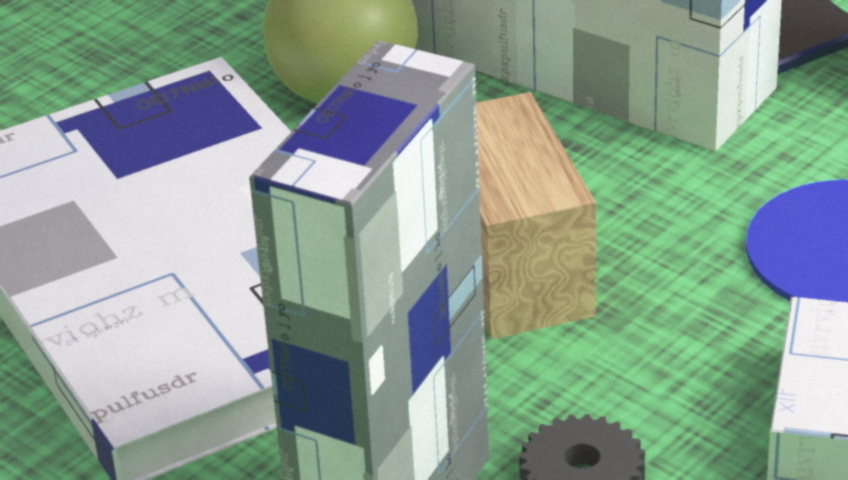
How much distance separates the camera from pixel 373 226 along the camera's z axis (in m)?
0.765

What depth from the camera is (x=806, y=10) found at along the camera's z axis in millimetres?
1152

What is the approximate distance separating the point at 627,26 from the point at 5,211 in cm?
29.1

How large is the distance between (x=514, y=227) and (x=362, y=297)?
0.185 meters

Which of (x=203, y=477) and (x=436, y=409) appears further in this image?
(x=203, y=477)

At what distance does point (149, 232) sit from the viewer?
1.009 meters

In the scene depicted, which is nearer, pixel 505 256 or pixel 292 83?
pixel 505 256

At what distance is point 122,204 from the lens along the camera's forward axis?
40.38 inches

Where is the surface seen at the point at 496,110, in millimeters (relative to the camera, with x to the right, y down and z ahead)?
(31, -56, 1005)

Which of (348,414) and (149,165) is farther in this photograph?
(149,165)

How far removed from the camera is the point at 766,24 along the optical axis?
107.8 cm

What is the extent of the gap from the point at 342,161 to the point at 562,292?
23.1 cm

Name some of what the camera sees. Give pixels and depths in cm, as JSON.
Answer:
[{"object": "box", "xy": [377, 276], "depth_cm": 77.8}]

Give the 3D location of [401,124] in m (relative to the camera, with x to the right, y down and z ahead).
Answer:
(-0.007, -0.038, 0.779)

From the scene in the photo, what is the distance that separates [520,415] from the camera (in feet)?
3.084

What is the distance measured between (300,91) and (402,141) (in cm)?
33.2

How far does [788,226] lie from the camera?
1.023m

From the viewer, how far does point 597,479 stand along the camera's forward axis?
0.893 metres
